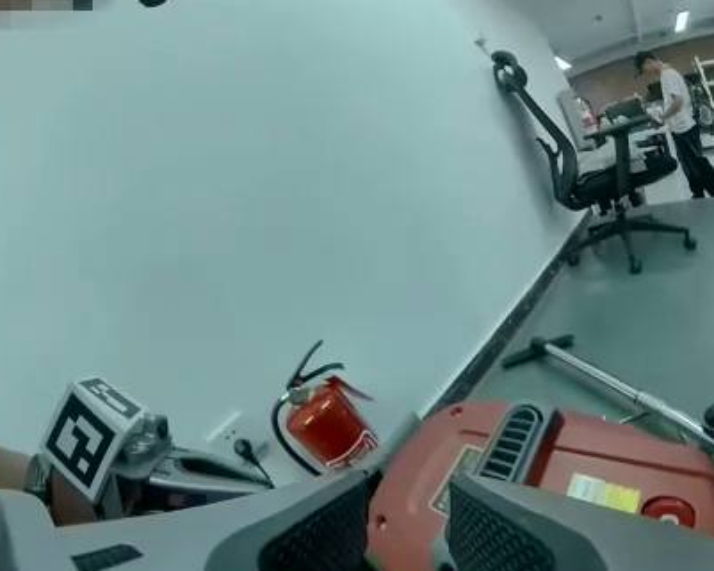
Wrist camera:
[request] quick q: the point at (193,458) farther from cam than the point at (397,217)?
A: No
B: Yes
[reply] A: No
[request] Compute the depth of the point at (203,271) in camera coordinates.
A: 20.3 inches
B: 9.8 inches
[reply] A: 20.3 inches
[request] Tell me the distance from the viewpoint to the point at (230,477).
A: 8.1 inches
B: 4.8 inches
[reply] A: 8.1 inches
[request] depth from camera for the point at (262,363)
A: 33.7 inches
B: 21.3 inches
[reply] B: 21.3 inches
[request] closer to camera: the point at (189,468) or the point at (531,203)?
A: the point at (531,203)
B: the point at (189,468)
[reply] B: the point at (189,468)
